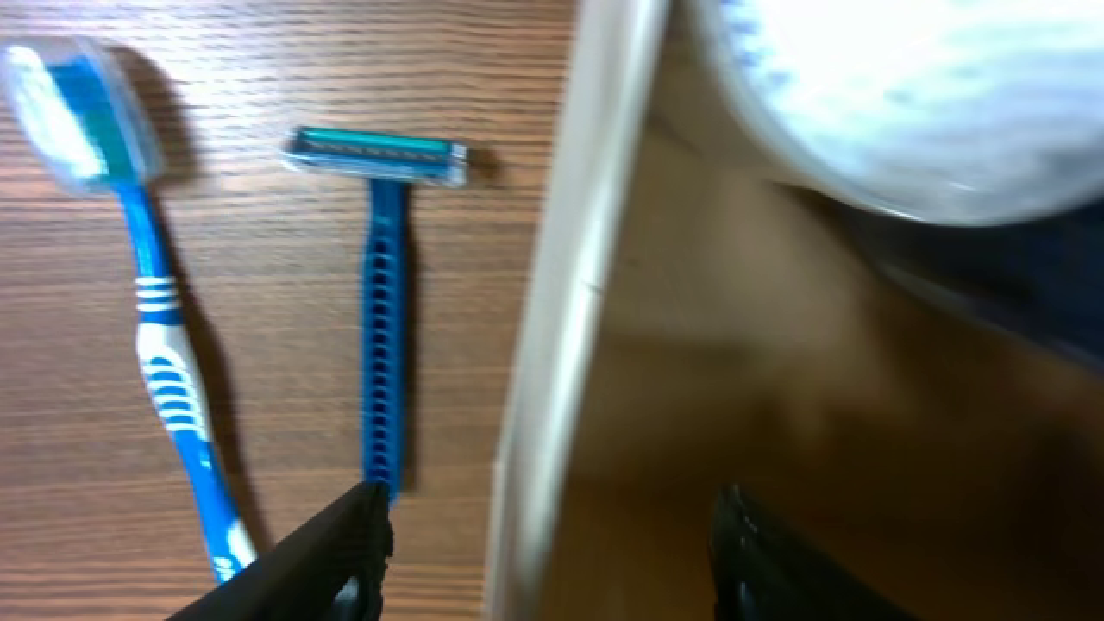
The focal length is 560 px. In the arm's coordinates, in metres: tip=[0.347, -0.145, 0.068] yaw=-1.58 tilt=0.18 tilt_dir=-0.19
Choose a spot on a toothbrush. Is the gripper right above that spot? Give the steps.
Toothbrush: pixel (71, 95)
Going straight down, the gripper lands at: (542, 352)
Error right in the picture ≈ -0.111 m
Error up in the picture ≈ 0.070 m
Picture right, in the arm's axes = (cos(yaw), sin(yaw)) = (cos(-1.58), sin(-1.58)) = (-0.009, -1.000)
Picture up, in the arm's axes = (-sin(yaw), cos(yaw)) = (1.000, -0.009)
Move = error right × picture right + error up × picture up = -0.111 × (-0.009, -1.000) + 0.070 × (1.000, -0.009) = (0.071, 0.110) m
Goal = tip + move = (0.347, -0.145) + (0.071, 0.110) = (0.418, -0.035) m
Length of the move = √(0.071² + 0.110²) = 0.131 m
Lined up (within 0.02 m)? 0.131 ≥ 0.02, so no
